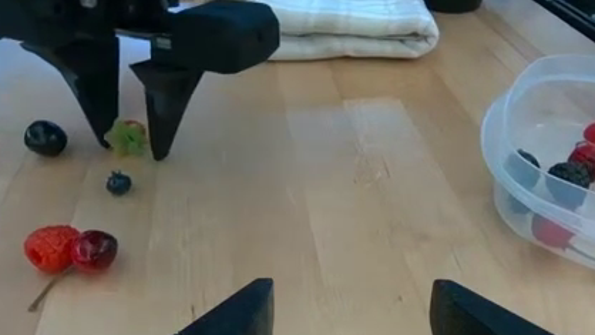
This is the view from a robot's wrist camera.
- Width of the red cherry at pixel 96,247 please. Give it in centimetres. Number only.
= 2.2
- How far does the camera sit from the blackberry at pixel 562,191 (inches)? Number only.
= 8.6
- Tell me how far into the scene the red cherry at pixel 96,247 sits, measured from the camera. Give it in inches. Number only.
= 9.2
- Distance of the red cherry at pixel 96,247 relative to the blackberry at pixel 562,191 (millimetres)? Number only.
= 231
